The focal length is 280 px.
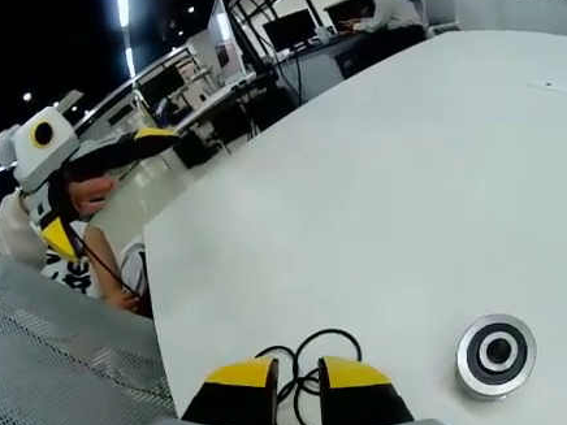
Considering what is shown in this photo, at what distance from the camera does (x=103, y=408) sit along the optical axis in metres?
0.131

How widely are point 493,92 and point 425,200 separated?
0.837 ft

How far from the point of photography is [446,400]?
0.092m

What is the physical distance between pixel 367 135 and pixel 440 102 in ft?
0.418

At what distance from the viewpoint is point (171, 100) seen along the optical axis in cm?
334.9

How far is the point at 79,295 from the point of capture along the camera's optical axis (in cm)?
22.3

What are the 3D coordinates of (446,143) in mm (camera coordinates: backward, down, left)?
(-246, -75, -170)

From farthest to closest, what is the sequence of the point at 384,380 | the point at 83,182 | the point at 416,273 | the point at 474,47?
1. the point at 474,47
2. the point at 83,182
3. the point at 416,273
4. the point at 384,380

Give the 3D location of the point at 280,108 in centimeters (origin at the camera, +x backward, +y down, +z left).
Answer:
(-240.8, -95.9, 3.3)

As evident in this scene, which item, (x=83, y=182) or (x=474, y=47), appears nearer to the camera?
(x=83, y=182)

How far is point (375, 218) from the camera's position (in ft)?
0.713

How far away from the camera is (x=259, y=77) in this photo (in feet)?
2.193

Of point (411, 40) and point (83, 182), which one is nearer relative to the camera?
point (83, 182)

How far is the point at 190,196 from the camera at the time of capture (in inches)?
19.15

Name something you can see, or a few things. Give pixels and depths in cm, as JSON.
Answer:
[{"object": "white table", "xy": [448, 170], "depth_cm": 21.6}, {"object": "metal wheel", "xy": [496, 355], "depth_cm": 8.2}]

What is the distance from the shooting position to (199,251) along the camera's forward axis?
319 mm

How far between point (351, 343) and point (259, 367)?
0.249 feet

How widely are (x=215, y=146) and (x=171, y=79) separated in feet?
3.862
